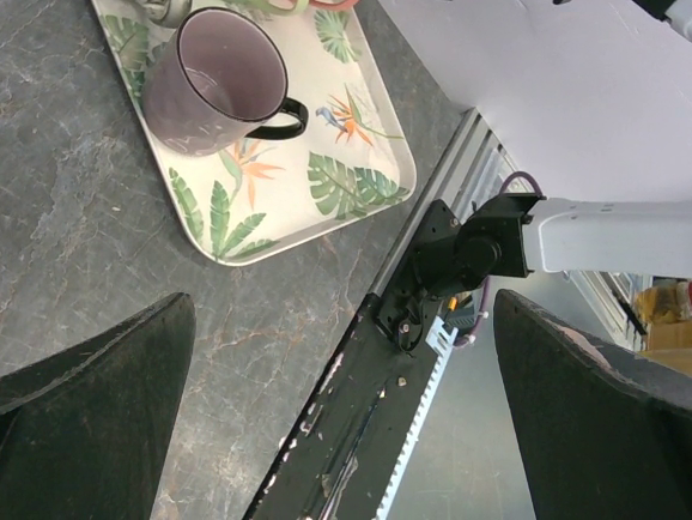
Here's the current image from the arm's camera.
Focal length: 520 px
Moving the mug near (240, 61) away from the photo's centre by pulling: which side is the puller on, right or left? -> Left.
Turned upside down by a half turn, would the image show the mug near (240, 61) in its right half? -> Yes.
